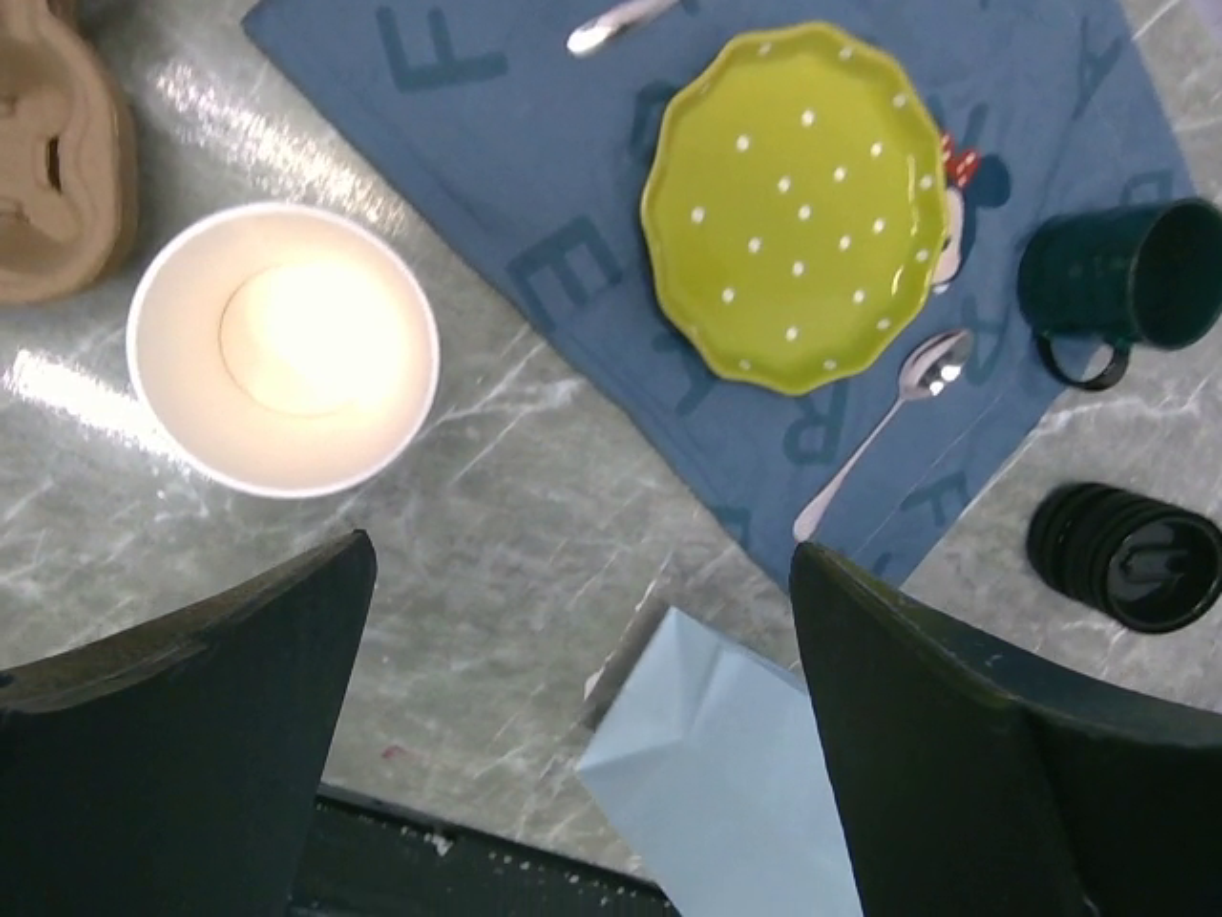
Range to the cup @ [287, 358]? 30.1 centimeters
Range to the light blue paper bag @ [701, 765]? 38.8 centimeters
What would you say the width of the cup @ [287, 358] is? 8.5 centimeters
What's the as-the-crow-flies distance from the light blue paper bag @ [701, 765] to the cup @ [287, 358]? 28.1 centimeters
